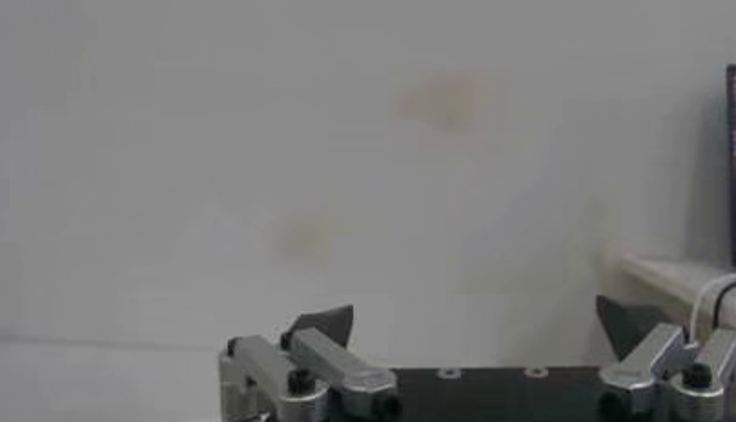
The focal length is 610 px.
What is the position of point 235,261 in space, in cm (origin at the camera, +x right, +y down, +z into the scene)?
(-14.9, 5.7, 73.1)

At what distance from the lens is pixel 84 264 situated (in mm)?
729

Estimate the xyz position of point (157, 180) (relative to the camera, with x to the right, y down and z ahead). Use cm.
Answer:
(-23.4, -3.5, 71.9)

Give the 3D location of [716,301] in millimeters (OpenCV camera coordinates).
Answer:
(303, 80, 493)

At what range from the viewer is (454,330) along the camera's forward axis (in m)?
0.744

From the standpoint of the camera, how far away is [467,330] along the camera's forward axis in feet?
2.442

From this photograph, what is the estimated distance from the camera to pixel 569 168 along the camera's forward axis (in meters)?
0.721

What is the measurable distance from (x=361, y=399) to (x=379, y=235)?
578 mm

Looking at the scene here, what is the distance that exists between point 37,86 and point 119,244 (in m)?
0.193

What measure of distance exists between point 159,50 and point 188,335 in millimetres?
327

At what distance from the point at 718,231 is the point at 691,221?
0.041 meters

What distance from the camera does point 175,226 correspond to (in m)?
0.726

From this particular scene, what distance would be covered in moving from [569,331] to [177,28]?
59.0cm

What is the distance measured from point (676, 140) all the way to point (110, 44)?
0.680m

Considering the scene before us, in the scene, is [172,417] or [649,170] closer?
[172,417]

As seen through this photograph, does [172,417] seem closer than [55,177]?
Yes

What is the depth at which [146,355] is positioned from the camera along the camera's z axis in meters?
0.717

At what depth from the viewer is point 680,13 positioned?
0.698 metres

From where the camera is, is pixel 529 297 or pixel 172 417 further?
pixel 529 297

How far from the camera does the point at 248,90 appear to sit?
2.322ft

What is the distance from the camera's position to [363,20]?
0.699 meters
